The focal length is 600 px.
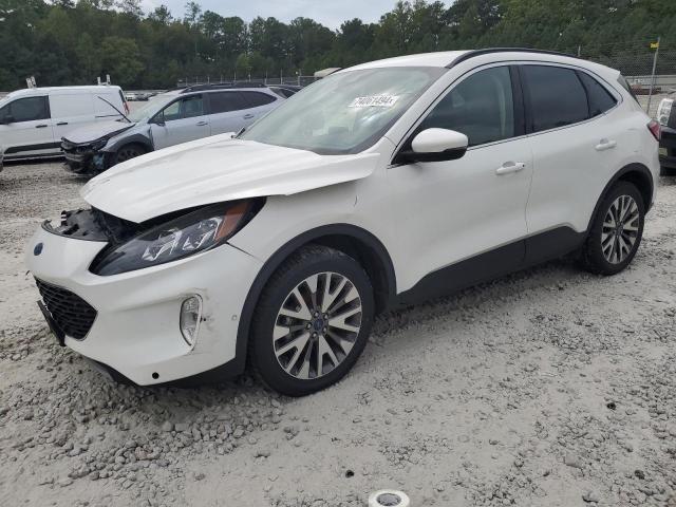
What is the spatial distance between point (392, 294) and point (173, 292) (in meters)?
1.27

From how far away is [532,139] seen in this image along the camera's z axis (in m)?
3.93

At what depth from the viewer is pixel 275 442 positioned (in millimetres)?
2807

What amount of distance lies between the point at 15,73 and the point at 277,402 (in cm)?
8928

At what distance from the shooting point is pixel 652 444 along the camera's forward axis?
8.89 ft

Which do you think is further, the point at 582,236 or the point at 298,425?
the point at 582,236

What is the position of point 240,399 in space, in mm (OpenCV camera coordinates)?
(-513, 768, 3125)

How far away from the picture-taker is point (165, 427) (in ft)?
9.53

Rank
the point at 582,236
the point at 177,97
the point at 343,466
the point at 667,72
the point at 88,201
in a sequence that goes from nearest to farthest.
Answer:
1. the point at 343,466
2. the point at 88,201
3. the point at 582,236
4. the point at 177,97
5. the point at 667,72

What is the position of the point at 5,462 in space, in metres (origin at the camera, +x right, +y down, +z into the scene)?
(-1.51, 0.95, 2.70)

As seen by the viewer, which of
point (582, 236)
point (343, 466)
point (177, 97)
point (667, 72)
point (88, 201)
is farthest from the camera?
point (667, 72)

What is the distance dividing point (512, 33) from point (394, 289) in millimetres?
67888

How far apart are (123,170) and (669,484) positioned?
128 inches

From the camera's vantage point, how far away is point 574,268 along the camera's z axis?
4926 millimetres

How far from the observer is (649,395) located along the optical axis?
10.2 feet

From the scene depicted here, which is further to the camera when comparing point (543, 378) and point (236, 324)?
point (543, 378)

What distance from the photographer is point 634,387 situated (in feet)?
10.5

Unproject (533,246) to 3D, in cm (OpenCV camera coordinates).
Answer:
(133, -5, 405)

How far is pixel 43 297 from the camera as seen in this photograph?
3.12 meters

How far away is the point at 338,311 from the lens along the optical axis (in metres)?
3.14

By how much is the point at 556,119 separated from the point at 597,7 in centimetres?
8085

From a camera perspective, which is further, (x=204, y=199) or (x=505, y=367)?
(x=505, y=367)

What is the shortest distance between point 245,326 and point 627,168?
3348mm
